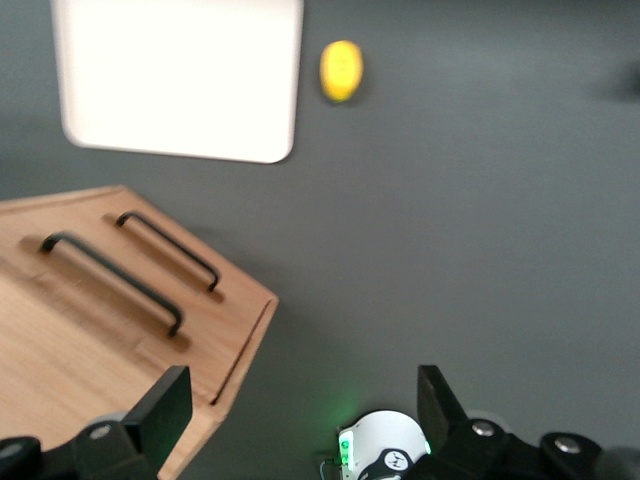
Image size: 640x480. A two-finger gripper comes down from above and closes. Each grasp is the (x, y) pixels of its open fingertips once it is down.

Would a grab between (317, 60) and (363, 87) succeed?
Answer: Yes

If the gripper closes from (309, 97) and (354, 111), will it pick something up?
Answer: No

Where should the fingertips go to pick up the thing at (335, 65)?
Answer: [[317, 72], [365, 75]]

